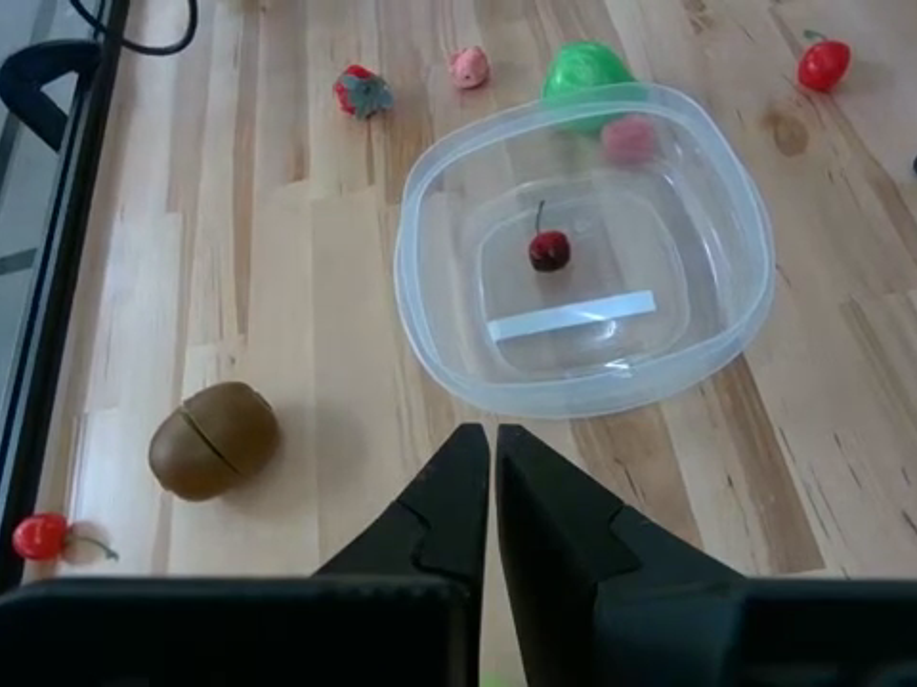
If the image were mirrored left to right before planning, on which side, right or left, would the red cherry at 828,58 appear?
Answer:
Left.
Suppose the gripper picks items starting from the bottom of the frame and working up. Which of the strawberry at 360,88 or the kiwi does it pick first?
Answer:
The kiwi.
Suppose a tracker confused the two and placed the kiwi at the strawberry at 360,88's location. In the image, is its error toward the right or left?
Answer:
Right.
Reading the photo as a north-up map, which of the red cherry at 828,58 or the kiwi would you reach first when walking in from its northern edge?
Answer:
The red cherry.
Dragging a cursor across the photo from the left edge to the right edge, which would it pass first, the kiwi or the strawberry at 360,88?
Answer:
The kiwi.
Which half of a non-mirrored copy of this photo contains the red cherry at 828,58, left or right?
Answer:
Right.
